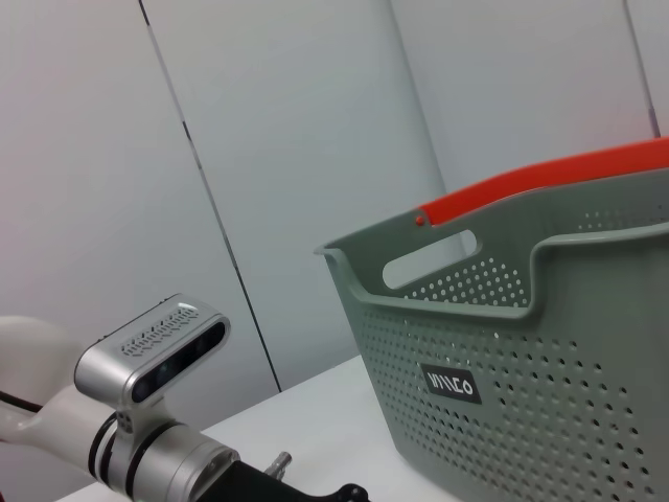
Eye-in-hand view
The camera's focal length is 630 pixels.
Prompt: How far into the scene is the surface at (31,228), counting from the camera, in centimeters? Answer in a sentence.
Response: The surface at (31,228) is at a depth of 80.3 cm.

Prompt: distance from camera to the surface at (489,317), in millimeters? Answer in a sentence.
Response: The surface at (489,317) lies at roughly 322 mm from the camera.

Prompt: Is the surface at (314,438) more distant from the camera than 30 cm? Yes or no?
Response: Yes.

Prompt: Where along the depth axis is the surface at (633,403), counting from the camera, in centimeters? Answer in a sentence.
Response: The camera sees the surface at (633,403) at a depth of 27.5 cm.

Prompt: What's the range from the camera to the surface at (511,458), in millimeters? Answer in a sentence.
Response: The camera is separated from the surface at (511,458) by 357 mm.

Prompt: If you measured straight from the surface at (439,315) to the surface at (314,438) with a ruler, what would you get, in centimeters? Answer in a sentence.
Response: The estimated distance from the surface at (314,438) to the surface at (439,315) is 30.5 cm.

